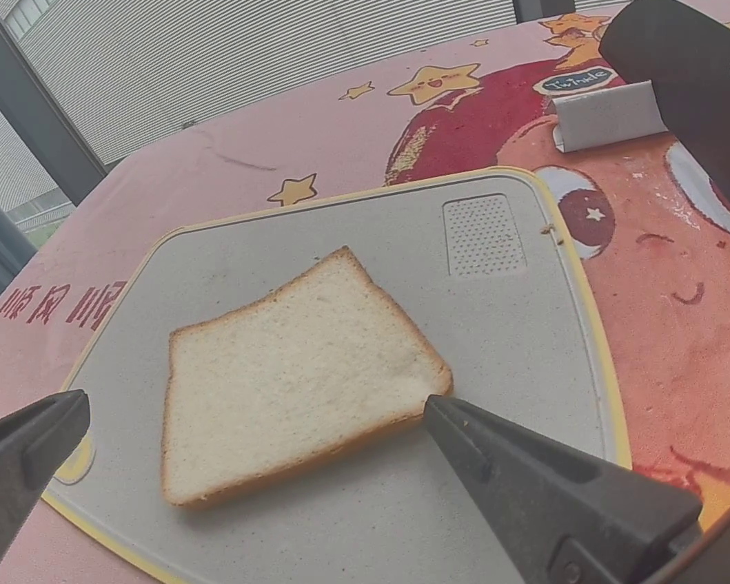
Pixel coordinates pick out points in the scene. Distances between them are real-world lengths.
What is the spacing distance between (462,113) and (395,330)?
0.614ft

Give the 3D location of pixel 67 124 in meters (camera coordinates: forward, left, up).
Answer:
(0.878, 1.030, 0.575)

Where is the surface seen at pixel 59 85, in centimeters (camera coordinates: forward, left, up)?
(77.0, 99.6, 68.0)

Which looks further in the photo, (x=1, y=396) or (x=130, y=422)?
(x=1, y=396)

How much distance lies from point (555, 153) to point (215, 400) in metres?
0.208

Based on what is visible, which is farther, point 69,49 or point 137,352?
point 69,49

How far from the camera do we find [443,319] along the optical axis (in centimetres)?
14.3

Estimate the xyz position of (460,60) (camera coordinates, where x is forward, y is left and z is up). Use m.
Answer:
(0.306, -0.105, 0.214)

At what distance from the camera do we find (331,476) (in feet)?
0.377

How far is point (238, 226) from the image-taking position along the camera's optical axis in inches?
8.92

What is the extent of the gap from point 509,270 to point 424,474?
83mm

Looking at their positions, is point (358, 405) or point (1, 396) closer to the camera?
point (358, 405)

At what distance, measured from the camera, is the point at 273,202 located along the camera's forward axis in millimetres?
239

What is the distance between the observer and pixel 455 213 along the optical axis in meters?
0.178

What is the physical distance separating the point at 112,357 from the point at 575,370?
219mm

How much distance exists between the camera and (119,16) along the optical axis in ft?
2.014

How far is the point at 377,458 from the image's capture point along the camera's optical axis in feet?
0.382

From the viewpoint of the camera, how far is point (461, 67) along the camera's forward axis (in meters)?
0.293

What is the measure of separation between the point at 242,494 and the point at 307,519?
2.5 centimetres

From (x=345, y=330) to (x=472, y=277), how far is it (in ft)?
0.187

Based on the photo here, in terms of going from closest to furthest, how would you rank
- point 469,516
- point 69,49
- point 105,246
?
1. point 469,516
2. point 105,246
3. point 69,49

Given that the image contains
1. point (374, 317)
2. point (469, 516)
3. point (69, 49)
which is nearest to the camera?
point (469, 516)

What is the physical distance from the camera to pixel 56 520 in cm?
11.7
